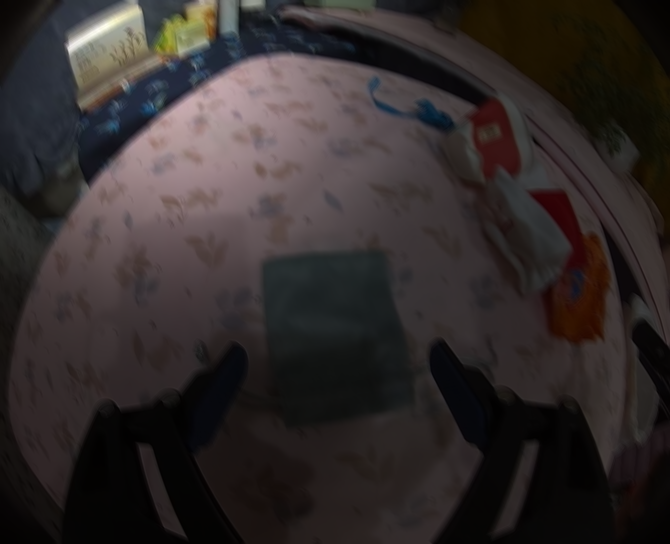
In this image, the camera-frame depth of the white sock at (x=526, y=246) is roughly 14.4 cm.
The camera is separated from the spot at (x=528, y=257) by 14.5 cm.
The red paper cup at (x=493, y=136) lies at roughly 18.2 cm from the camera.
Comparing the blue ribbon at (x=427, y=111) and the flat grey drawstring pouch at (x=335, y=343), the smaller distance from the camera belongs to the flat grey drawstring pouch.
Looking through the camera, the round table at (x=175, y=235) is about 15.4 cm away.
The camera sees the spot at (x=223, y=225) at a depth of 16.1 cm.
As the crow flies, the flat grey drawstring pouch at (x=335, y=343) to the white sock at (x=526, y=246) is 14.4 cm.
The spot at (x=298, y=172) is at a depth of 18.7 cm.
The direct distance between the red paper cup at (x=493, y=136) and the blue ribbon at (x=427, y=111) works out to 7.9 cm.
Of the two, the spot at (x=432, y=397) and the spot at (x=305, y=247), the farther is the spot at (x=305, y=247).
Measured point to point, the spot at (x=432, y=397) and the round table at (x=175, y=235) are 19.6 cm apart.
